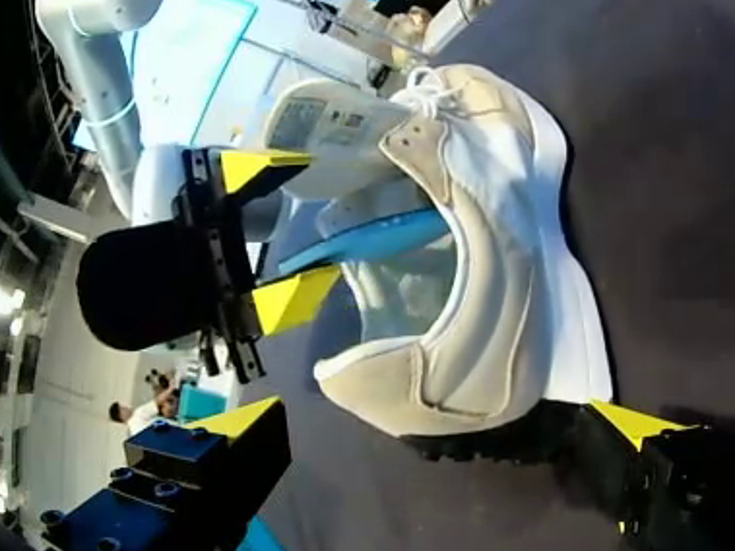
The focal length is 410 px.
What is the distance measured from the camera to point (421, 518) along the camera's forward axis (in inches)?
9.81

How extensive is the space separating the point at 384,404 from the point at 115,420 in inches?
168.28

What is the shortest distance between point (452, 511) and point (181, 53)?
218.5 centimetres

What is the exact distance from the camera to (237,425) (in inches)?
3.47

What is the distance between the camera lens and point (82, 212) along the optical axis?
5.56 meters

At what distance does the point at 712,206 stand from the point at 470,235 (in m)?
0.11

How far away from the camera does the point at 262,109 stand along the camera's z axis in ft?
10.67

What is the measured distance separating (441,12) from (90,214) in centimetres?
620.2

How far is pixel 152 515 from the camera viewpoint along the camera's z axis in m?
0.05

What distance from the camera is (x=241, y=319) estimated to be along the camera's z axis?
0.720ft

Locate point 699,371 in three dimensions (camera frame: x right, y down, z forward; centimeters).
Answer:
(13.0, 4.2, 12.1)

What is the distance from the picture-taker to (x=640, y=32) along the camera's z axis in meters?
0.18

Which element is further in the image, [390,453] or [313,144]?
[390,453]

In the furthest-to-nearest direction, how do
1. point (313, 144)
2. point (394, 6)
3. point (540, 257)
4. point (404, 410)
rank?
point (394, 6), point (313, 144), point (540, 257), point (404, 410)

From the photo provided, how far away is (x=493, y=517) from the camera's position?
0.20 m

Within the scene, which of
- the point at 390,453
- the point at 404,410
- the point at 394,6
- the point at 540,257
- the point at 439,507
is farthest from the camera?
the point at 394,6

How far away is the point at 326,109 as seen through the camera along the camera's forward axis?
19.6 centimetres

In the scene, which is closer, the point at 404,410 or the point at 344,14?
the point at 404,410

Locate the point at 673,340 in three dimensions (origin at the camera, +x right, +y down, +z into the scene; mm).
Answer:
(127, 30, 136)

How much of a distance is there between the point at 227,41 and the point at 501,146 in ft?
6.88

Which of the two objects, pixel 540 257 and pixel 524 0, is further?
pixel 524 0

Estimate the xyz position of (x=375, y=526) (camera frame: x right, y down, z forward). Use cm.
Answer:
(-0.2, 20.9, 29.7)

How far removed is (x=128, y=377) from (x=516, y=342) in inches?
272.50
